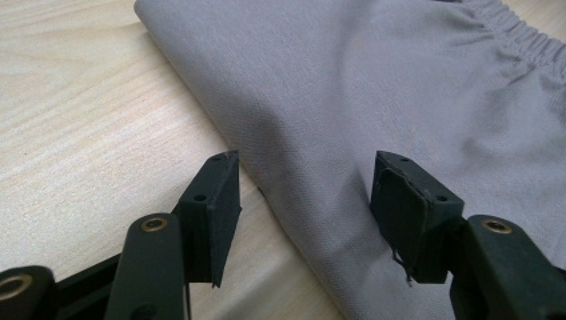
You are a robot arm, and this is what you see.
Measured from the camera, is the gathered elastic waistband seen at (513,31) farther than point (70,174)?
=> Yes.
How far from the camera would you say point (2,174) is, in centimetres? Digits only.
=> 10
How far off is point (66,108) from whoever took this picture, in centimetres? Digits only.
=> 12
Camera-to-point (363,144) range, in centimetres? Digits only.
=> 12
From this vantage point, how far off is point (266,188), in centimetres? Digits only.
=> 10
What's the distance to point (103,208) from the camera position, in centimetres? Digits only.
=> 10
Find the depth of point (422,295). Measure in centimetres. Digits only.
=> 9
